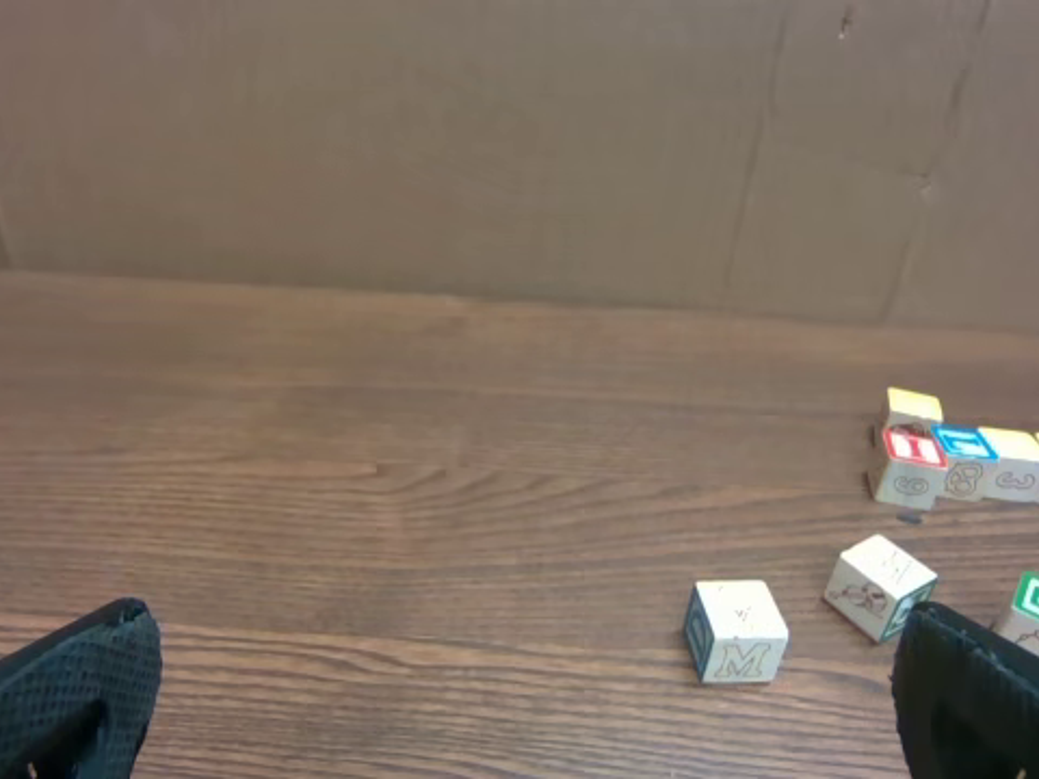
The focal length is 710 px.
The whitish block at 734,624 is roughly 4.2 cm across.
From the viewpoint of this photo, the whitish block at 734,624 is 27.7 cm away.
